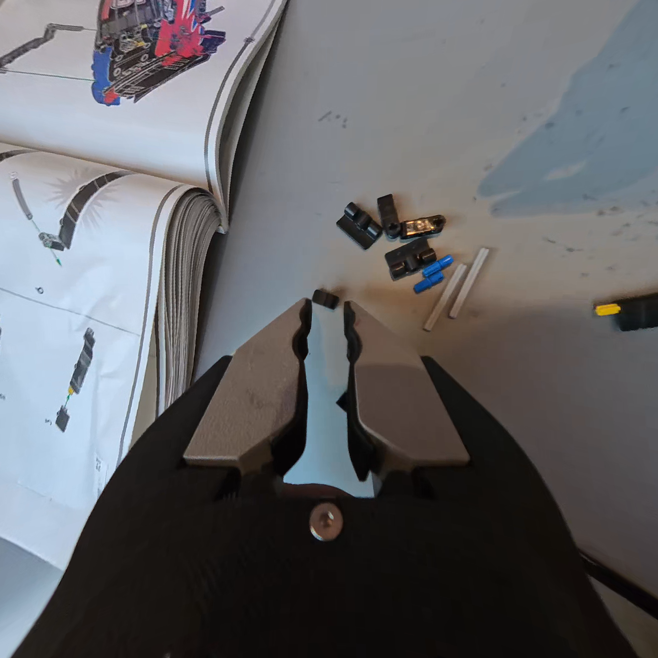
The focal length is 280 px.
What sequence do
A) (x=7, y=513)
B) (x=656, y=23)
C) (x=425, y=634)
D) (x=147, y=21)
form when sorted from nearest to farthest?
1. (x=425, y=634)
2. (x=656, y=23)
3. (x=147, y=21)
4. (x=7, y=513)

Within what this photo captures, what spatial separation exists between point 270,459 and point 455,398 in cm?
5.3

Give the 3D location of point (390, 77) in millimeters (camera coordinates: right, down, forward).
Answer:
(35, -141, 155)

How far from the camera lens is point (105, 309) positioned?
0.468ft

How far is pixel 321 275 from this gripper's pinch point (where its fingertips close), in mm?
21

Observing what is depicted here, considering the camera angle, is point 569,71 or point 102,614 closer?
point 102,614

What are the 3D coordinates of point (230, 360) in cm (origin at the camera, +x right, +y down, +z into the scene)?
(-3.3, 1.1, 9.3)

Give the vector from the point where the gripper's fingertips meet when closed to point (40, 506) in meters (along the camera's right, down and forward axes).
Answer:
(-0.202, 0.139, 0.041)

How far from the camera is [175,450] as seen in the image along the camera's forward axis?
6.5cm

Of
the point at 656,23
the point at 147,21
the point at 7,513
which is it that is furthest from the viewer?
the point at 7,513

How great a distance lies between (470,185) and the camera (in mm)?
148

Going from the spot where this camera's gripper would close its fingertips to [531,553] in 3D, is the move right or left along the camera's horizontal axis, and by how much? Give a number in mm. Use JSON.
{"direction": "right", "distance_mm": 36}

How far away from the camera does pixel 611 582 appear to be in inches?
5.39

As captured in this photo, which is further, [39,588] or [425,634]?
[39,588]

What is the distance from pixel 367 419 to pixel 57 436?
0.683 ft

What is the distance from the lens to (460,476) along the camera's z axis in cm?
6.1

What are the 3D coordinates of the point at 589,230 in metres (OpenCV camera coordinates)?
(0.131, -0.050, 0.138)

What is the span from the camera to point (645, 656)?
0.446 ft

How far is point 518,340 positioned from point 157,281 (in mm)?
185

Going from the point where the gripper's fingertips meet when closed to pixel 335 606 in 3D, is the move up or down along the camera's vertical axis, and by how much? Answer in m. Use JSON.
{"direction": "down", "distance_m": 0.056}

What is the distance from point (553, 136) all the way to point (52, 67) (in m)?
0.280

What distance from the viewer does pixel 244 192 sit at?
0.172 m

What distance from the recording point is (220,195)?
15.8 cm

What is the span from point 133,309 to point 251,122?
0.432ft

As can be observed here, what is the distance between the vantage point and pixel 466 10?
147 mm

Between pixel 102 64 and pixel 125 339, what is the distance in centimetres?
15.6

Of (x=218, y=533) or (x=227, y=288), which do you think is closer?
(x=218, y=533)
